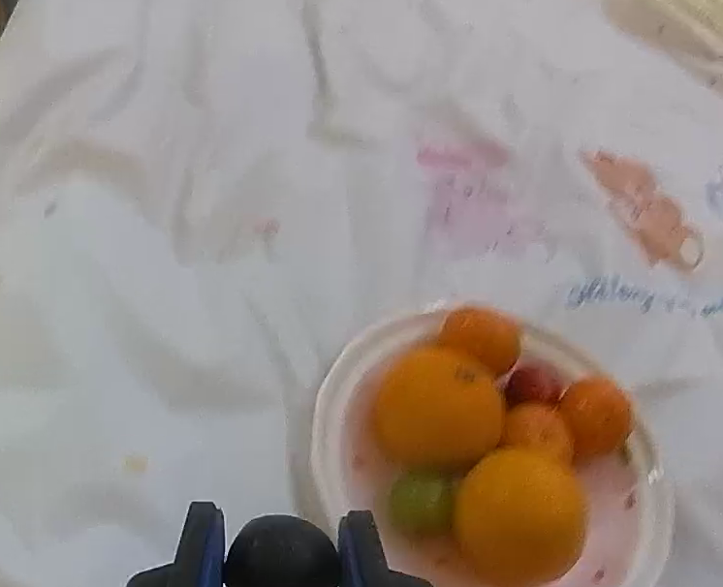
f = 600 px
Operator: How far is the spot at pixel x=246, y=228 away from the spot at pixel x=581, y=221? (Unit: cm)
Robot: Roughly 24.9 cm
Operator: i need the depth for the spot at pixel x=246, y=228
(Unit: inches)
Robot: Roughly 14.1 in
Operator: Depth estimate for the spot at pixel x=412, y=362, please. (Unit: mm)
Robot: Roughly 278 mm
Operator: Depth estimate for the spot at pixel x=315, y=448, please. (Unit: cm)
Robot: Roughly 25.6 cm
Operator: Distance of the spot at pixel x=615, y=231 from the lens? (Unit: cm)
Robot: Roughly 42.9 cm
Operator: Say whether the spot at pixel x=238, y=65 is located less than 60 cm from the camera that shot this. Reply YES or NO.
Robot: YES
